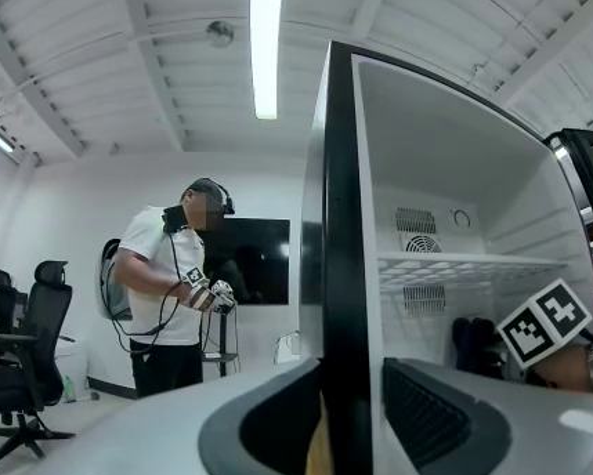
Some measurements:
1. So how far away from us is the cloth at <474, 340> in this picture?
0.24 m
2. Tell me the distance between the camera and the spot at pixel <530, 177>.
0.22 m
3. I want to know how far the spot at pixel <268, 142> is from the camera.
2.53 m
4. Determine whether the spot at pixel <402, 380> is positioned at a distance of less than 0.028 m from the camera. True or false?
false
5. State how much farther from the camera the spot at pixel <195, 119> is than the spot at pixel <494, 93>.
1.02 m
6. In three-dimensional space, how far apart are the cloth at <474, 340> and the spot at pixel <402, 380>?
0.31 m
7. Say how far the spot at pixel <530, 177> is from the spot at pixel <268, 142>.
2.64 m
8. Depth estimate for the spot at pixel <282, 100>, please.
1.96 m
